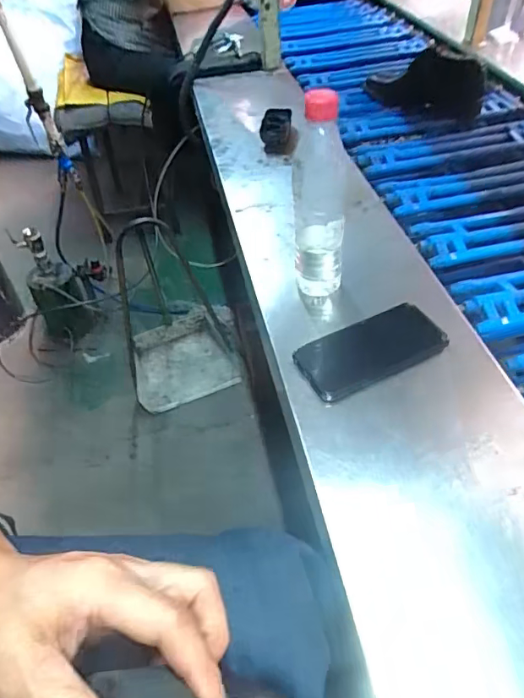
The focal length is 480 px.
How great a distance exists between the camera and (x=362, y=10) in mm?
1820

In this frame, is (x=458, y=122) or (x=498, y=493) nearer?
(x=498, y=493)

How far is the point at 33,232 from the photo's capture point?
1608 millimetres

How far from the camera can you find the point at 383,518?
0.41 m

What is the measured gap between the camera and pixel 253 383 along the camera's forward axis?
4.953 ft

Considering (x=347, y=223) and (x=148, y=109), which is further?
(x=148, y=109)

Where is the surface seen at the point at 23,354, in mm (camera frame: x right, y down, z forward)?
(-875, 23, 1794)

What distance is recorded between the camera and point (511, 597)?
13.98 inches

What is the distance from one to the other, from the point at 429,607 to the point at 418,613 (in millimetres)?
10

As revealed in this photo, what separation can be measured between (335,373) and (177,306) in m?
1.34

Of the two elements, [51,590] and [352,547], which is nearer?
[51,590]

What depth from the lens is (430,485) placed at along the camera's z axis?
16.77 inches

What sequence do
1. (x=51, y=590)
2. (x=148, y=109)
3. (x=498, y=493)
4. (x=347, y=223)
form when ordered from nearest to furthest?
(x=51, y=590)
(x=498, y=493)
(x=347, y=223)
(x=148, y=109)

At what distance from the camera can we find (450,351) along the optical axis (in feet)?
1.75

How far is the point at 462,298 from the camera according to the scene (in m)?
0.66

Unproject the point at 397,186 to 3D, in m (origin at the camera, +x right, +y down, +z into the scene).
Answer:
(0.254, -0.302, 0.895)

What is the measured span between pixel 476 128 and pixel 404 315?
67.9cm

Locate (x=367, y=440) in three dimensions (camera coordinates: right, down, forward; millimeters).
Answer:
(104, 91, 464)

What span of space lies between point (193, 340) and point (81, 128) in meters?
1.02

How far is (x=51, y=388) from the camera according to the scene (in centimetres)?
173.6

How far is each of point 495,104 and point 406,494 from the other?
41.87 inches

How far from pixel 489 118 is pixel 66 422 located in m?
1.50

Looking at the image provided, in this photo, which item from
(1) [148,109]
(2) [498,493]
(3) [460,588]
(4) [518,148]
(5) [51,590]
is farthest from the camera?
(1) [148,109]
